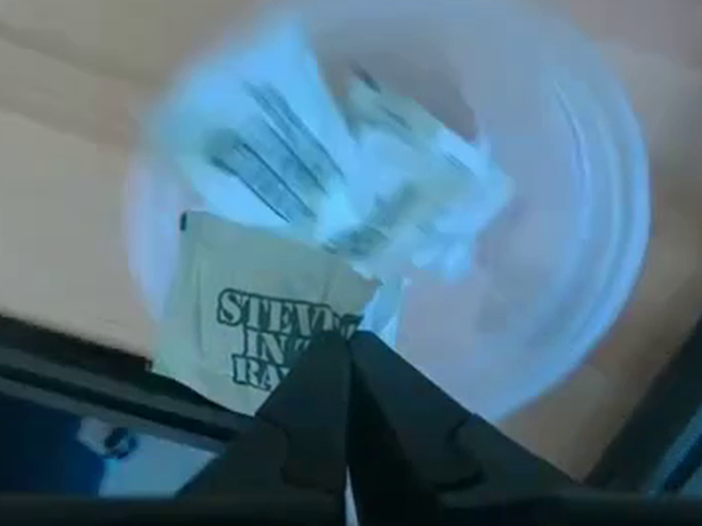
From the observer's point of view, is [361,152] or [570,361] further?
[570,361]

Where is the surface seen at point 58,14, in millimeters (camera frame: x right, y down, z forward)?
(-75, -64, 155)

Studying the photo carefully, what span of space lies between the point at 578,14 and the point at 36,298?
17.2cm

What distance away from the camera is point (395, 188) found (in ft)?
0.548

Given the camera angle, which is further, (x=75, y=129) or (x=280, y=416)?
(x=75, y=129)

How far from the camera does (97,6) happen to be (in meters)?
0.155

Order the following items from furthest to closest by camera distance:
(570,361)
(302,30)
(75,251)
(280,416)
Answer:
(570,361)
(75,251)
(302,30)
(280,416)

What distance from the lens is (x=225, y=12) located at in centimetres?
15.7

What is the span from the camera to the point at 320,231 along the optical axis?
170 mm

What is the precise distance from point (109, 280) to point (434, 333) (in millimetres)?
101

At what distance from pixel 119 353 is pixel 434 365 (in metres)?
0.101

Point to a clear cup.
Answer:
(389, 188)

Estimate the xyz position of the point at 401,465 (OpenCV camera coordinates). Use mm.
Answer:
(5, 22, 71)

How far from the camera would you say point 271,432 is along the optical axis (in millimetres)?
66

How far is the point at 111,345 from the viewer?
0.655ft

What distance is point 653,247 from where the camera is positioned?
18.8cm

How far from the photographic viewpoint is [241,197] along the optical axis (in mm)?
165

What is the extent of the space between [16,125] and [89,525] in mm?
164
